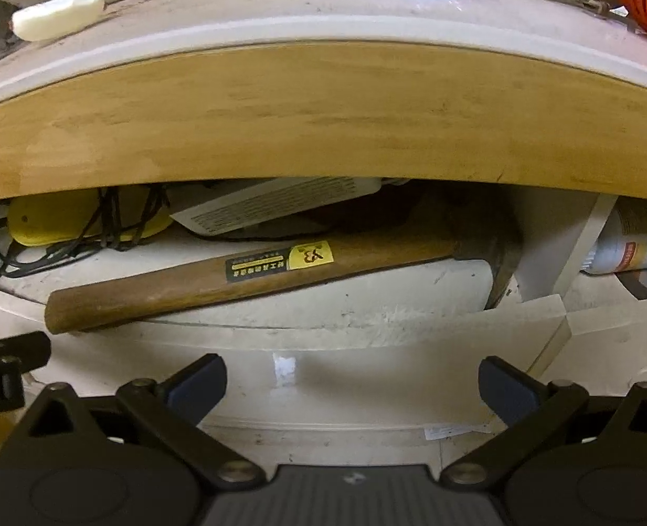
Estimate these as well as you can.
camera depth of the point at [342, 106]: 4.4in
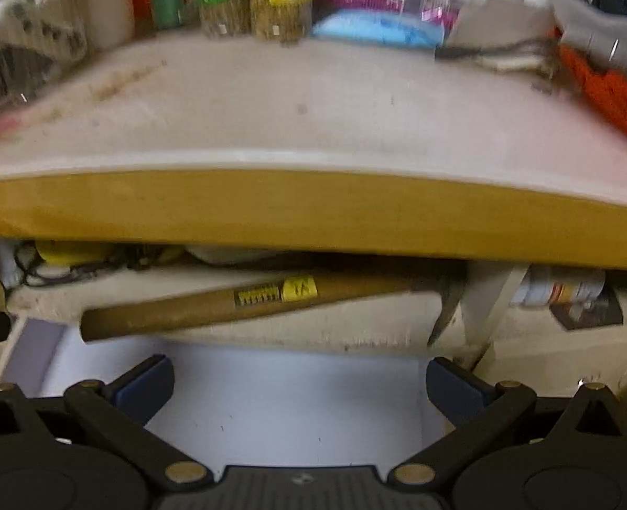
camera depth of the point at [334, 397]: 13.8in
